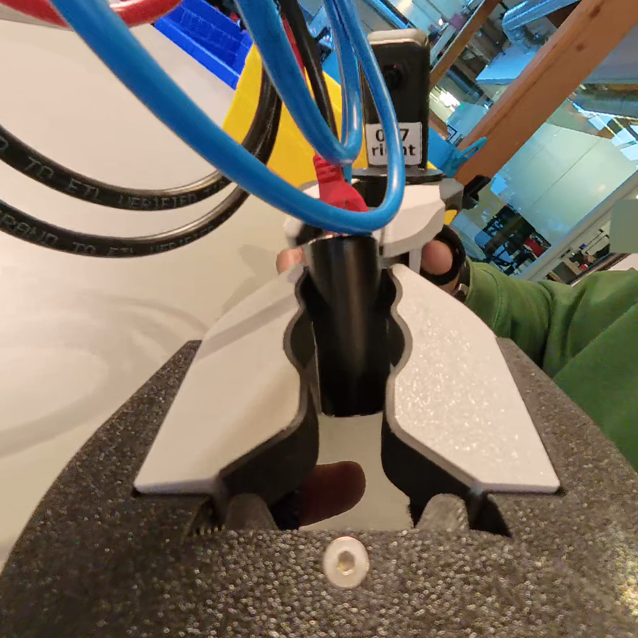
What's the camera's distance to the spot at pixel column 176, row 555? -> 5.3cm
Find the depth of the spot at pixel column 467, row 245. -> 464.4cm
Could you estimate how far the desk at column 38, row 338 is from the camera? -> 16.4cm
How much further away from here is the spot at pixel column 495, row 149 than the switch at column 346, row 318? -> 143.4cm
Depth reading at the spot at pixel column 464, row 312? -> 10.0cm
